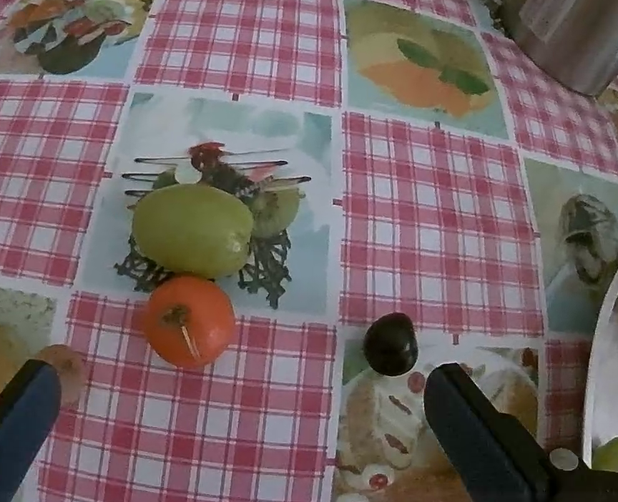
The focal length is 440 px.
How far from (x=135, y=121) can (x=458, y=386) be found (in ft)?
0.672

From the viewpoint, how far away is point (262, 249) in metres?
0.207

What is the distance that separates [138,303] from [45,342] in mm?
48

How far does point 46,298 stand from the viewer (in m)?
0.176

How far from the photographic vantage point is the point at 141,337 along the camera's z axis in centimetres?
18.0

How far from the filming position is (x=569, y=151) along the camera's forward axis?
10.97 inches

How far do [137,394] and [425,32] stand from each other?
0.301 metres

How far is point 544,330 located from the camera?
0.222m

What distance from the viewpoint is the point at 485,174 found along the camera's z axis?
0.253 meters

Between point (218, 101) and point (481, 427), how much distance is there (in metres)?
0.211

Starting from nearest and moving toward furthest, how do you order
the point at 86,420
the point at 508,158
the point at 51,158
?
the point at 86,420 < the point at 51,158 < the point at 508,158

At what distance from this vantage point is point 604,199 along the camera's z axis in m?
0.271

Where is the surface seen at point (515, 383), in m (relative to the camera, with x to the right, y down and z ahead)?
(0.111, 0.069, 0.207)

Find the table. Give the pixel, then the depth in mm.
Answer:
[231, 446], 171 mm

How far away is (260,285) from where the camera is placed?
20.0 cm

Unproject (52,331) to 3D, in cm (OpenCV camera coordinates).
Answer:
(-11.4, 3.8, 17.1)

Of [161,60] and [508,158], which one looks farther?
[508,158]

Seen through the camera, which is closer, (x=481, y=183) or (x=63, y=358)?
(x=63, y=358)
